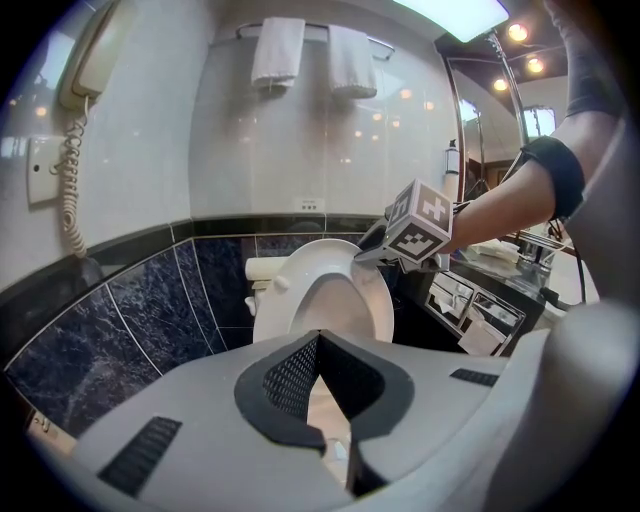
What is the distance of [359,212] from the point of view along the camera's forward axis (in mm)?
523

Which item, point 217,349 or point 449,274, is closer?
point 449,274

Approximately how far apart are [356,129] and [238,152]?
1.297 feet

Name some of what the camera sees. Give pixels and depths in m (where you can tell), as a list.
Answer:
- toilet seat [276, 299]
- back wall [299, 131]: 0.398 m

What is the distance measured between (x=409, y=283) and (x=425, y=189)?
1.791 ft

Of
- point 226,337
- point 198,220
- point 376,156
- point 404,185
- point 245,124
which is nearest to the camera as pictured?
point 245,124

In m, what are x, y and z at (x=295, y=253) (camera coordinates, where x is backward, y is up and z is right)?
(-0.328, 0.001, -0.047)

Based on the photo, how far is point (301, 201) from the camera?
47.4 cm

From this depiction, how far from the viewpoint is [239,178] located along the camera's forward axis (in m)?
0.414

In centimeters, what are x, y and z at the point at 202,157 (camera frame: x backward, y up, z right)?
(-36.6, 30.8, -36.5)

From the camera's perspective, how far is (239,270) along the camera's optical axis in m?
0.508

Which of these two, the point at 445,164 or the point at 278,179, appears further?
the point at 445,164

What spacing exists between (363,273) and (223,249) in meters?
0.454

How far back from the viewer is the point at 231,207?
43.8 cm

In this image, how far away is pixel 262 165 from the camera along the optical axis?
41.5 centimetres

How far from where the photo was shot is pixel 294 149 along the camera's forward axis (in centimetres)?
41.6

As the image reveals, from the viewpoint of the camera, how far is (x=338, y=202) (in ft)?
1.631

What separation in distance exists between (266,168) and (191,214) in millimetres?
297
